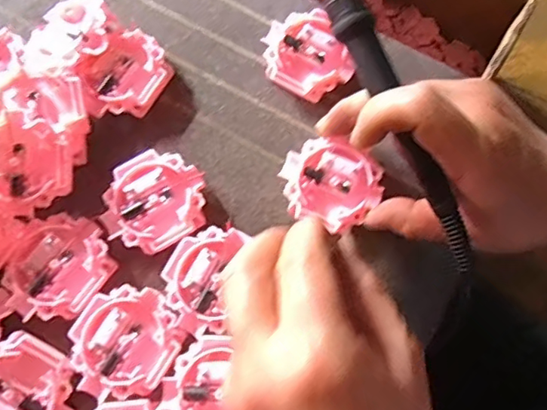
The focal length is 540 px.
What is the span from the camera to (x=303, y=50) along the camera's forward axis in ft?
1.022

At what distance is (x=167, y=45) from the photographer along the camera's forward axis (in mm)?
335

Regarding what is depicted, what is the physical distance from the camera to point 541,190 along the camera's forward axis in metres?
0.250

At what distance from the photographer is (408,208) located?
0.275m

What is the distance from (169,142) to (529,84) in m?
0.879

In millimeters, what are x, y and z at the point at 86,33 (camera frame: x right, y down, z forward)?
(-106, -100, 317)

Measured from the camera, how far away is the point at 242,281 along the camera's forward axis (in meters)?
0.219

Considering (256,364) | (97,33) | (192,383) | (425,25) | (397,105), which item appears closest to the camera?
(256,364)

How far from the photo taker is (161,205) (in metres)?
0.304

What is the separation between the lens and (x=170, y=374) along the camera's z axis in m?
0.287

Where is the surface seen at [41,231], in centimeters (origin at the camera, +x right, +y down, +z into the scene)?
(-12.1, 1.2, 30.6)

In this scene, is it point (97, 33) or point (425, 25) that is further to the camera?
point (425, 25)

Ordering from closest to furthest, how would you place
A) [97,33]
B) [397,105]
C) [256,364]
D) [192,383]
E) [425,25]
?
[256,364], [397,105], [192,383], [97,33], [425,25]

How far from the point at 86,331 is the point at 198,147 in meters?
0.113

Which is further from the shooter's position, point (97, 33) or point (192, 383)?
point (97, 33)

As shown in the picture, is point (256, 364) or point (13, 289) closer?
point (256, 364)

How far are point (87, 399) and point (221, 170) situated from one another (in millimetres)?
135

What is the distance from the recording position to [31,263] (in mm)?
305

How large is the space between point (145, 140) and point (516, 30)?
14.34 inches

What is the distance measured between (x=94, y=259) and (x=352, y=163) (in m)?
0.146

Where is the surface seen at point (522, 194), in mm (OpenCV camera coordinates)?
(121, -5, 248)

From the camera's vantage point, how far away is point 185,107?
326 mm

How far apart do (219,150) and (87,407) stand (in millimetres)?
148
